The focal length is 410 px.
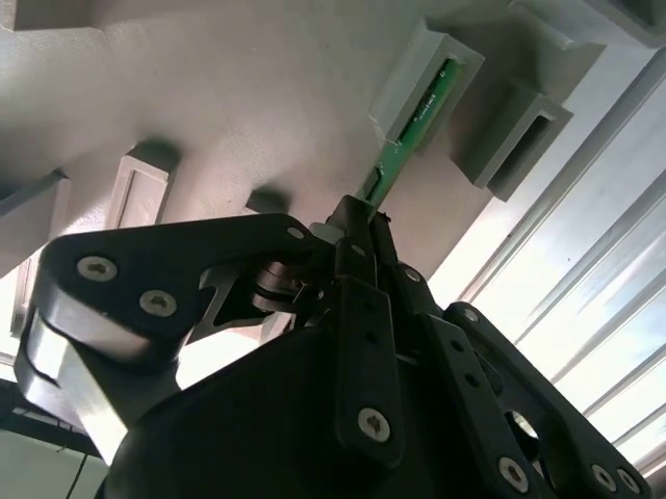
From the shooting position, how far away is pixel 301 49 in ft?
0.466

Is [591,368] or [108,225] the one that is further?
[591,368]

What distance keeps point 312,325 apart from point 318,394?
26mm

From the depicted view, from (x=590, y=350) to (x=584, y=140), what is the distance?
12.3cm

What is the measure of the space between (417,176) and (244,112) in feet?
0.234

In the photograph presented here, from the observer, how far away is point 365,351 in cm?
8.0

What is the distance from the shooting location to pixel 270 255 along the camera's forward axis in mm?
106

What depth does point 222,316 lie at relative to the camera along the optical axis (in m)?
0.104

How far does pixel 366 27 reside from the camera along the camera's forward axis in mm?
139

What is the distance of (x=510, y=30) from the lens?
0.458 feet

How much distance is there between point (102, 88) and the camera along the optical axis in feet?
0.485

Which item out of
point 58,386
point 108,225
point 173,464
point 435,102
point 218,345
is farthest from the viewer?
point 218,345

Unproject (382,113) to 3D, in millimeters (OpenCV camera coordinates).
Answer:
(18, -48, 148)

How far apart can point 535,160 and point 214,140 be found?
11.5 cm

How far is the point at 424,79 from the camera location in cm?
12.9

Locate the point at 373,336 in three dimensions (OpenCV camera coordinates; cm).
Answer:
(0.9, 1.9, 8.6)

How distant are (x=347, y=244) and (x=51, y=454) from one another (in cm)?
141.8

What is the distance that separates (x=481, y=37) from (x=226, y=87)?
0.298ft

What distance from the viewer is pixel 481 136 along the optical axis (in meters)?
0.151

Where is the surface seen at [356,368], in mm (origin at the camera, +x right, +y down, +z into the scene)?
(5, 22, 75)

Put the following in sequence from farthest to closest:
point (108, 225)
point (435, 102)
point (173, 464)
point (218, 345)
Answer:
point (218, 345), point (108, 225), point (435, 102), point (173, 464)

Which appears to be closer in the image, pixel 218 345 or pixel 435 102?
pixel 435 102

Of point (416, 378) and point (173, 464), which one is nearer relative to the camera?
point (173, 464)
